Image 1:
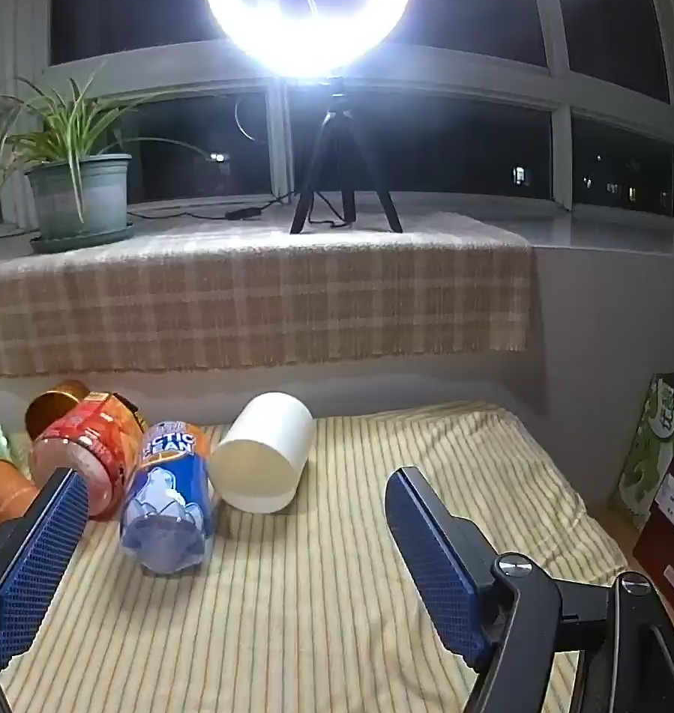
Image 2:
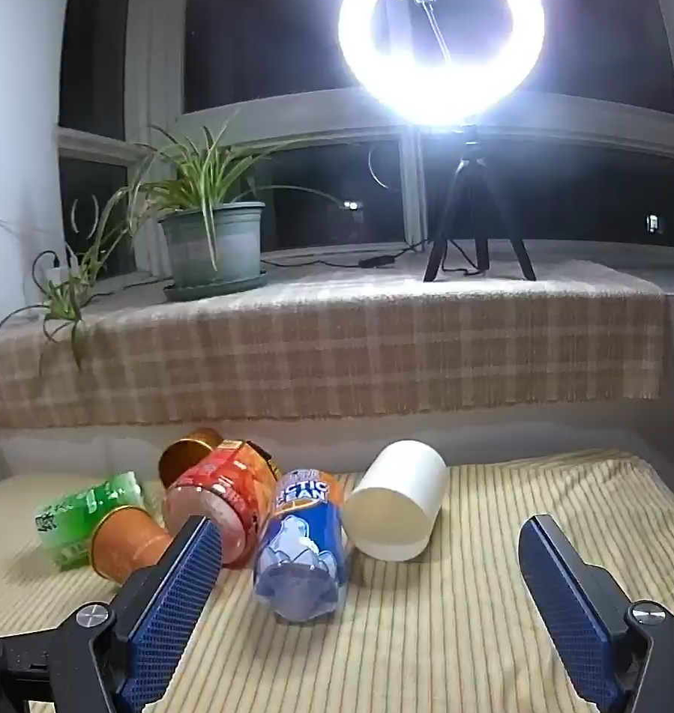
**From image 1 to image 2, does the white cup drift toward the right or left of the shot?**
right

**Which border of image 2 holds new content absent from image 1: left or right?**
left

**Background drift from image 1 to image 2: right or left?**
right

